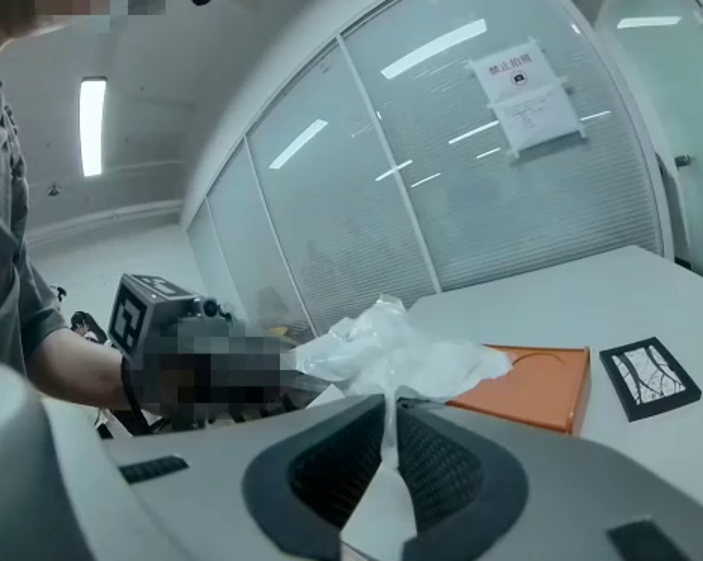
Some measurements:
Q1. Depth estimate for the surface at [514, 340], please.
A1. 17.2 inches from the camera.

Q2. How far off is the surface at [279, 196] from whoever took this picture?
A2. Depth: 64.4 inches.

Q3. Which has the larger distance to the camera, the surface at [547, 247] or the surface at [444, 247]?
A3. The surface at [444, 247] sits farther back.

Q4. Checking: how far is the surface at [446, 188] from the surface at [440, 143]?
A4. Roughly 8.6 inches.

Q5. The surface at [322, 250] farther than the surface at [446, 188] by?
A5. The surface at [322, 250] sits 22.1 inches further back.

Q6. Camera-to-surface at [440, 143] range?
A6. 35.7 inches or so.

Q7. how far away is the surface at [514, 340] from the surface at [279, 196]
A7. They're about 66.7 inches apart.

